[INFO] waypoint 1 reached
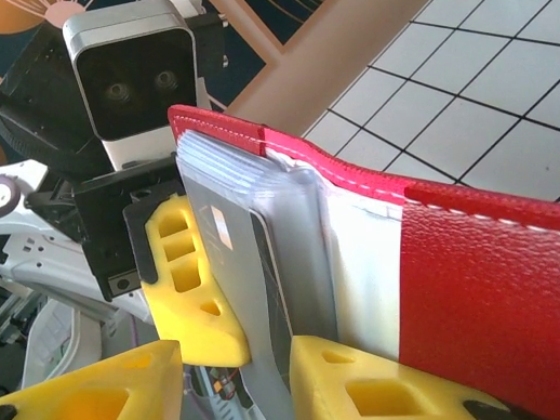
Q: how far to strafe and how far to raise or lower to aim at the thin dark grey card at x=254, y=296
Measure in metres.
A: The end effector points straight at the thin dark grey card at x=254, y=296 after shifting 0.005 metres right and 0.004 metres up.
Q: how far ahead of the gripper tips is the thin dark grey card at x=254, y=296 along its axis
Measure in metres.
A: The forward distance from the fingertips along the gripper's pointing direction to the thin dark grey card at x=254, y=296 is 0.016 metres.
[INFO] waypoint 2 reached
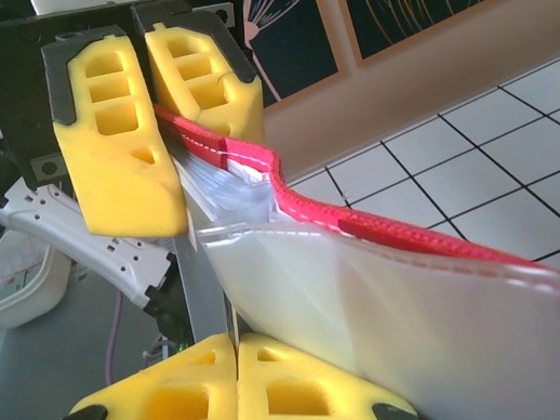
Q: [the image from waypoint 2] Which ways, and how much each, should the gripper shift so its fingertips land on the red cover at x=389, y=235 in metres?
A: Expressed in the hand's own frame, the displacement to the red cover at x=389, y=235 is 0.020 metres right, 0.043 metres up and 0.019 metres back.
